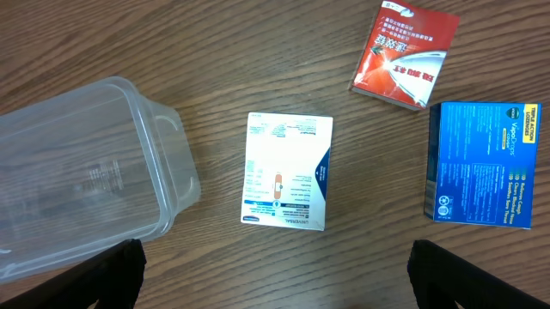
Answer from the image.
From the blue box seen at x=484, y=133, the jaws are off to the left as seen in the photo.
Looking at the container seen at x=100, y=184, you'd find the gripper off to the right in this shot.
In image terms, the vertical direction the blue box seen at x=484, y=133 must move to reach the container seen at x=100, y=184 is down.
